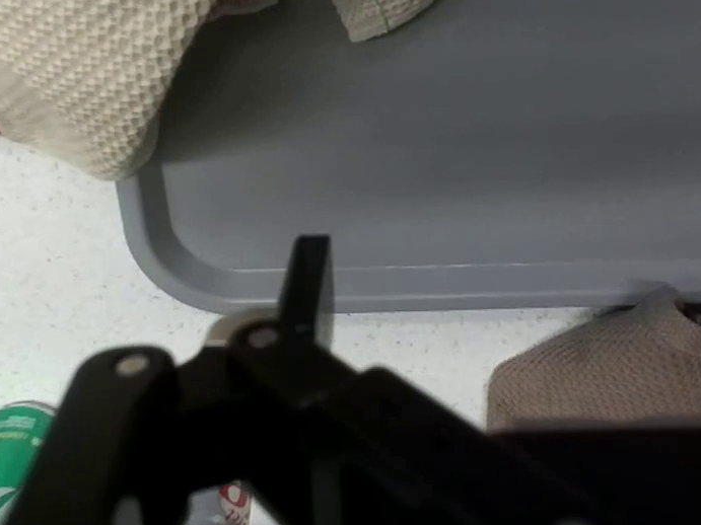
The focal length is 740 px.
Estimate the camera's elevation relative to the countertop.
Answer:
The camera is 344 mm above the countertop.
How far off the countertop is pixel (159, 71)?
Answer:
Pixel (159, 71) is 98 mm above the countertop.
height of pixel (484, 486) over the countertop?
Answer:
Relative to the countertop, the height of pixel (484, 486) is 293 mm.
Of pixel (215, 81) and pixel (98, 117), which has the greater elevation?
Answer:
The one that's higher is pixel (98, 117).
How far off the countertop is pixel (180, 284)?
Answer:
Relative to the countertop, the height of pixel (180, 284) is 16 mm.
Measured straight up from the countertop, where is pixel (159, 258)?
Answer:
Pixel (159, 258) is 15 mm above the countertop.
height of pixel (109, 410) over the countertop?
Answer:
Pixel (109, 410) is 272 mm above the countertop.
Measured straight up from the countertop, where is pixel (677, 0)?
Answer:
Pixel (677, 0) is 0 mm above the countertop.
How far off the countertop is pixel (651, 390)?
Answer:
Measured up from the countertop, pixel (651, 390) is at 64 mm.
